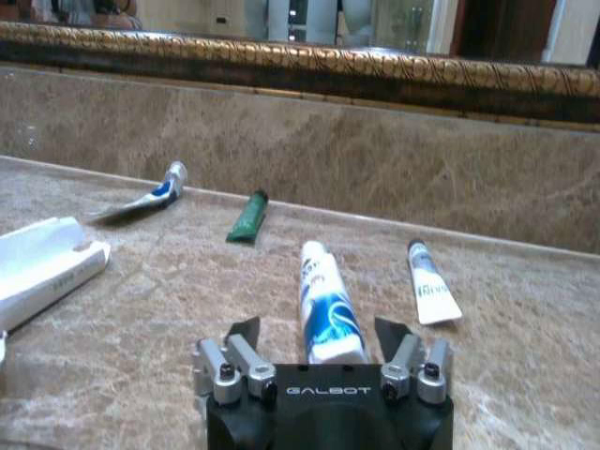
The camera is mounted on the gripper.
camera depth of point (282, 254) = 349 mm
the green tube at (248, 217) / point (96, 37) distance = 352 mm
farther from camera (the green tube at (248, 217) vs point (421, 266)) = the green tube at (248, 217)
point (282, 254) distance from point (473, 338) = 197 mm
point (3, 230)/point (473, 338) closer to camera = point (473, 338)
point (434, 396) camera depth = 120 mm
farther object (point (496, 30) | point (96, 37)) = point (496, 30)
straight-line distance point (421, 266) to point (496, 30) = 1301 mm
